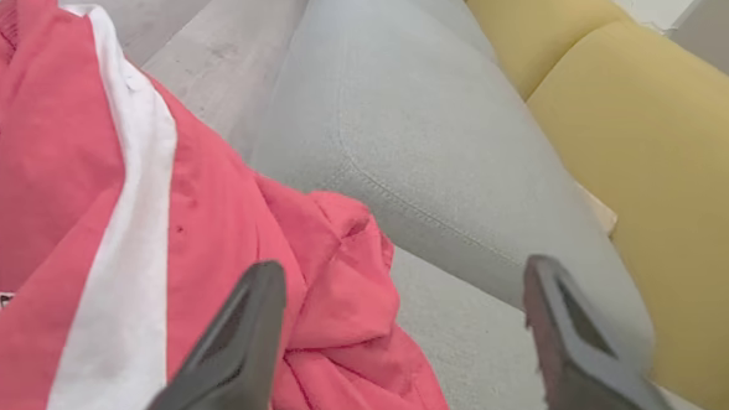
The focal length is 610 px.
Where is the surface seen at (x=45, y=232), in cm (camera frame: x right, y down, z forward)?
(-11.9, 1.0, 23.1)

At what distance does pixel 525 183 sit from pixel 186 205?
0.676 metres

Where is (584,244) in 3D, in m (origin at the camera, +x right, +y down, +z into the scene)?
(0.316, 0.057, 0.854)

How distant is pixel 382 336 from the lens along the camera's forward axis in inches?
11.95

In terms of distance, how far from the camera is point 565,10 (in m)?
1.773

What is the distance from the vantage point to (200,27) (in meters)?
1.595

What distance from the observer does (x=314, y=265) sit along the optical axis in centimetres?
27.3

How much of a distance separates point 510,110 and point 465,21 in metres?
0.793

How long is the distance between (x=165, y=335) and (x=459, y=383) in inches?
7.76

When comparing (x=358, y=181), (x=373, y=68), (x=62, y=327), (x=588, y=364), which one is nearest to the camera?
(x=588, y=364)

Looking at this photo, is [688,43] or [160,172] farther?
[688,43]

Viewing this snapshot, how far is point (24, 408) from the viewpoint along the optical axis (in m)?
0.196

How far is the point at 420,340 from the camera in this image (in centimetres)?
38.0

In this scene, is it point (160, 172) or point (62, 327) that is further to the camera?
point (160, 172)

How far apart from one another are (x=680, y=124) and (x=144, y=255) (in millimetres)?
1099

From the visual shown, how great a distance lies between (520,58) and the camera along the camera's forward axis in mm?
1853

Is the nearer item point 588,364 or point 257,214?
point 588,364

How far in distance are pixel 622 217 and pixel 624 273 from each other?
219mm

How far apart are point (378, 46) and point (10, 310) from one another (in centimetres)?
87.4

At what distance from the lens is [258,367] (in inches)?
3.41

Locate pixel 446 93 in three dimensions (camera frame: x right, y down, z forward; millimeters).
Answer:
(134, -181, 985)

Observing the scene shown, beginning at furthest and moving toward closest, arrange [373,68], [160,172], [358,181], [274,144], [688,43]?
[688,43] > [373,68] > [274,144] > [358,181] > [160,172]

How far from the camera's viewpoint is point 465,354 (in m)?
0.398
